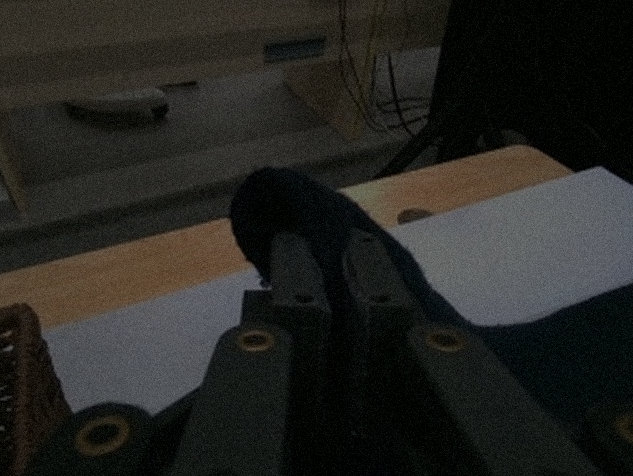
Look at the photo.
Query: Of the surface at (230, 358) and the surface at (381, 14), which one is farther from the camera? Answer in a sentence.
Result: The surface at (381, 14) is farther.
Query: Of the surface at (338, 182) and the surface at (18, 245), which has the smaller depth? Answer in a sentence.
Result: The surface at (18, 245) is closer.
